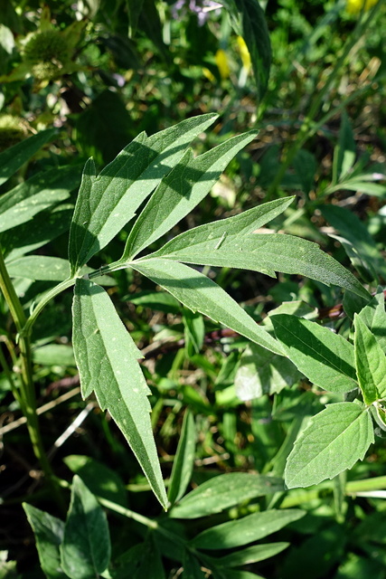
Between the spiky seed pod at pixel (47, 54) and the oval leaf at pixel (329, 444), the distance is 10 inches.
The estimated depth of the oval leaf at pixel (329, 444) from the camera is 13 inches.
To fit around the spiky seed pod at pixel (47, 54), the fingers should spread 1 inch.
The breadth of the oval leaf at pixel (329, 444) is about 1 inch.
